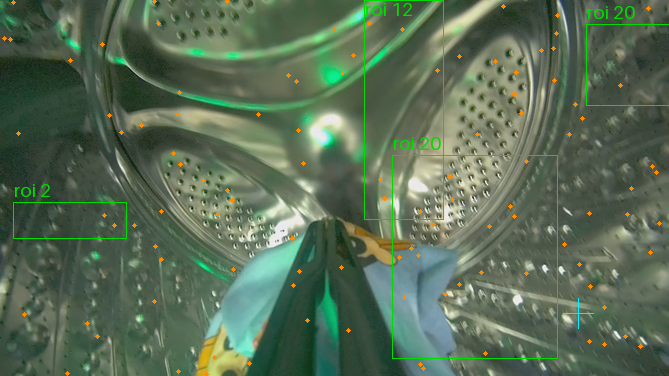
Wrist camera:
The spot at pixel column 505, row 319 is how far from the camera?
Approx. 25.3 centimetres.
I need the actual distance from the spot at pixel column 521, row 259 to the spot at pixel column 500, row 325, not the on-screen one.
Approx. 7.0 centimetres.
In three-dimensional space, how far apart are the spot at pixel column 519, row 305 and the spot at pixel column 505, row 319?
Approx. 2.0 centimetres.
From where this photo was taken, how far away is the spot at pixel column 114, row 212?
Approx. 25.1 centimetres.
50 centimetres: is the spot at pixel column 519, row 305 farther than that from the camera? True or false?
False.
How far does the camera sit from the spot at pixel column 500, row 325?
Approx. 25.3 centimetres.
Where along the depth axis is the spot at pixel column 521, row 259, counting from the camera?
Approx. 26.4 centimetres.
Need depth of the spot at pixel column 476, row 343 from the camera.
Approx. 25.8 centimetres.
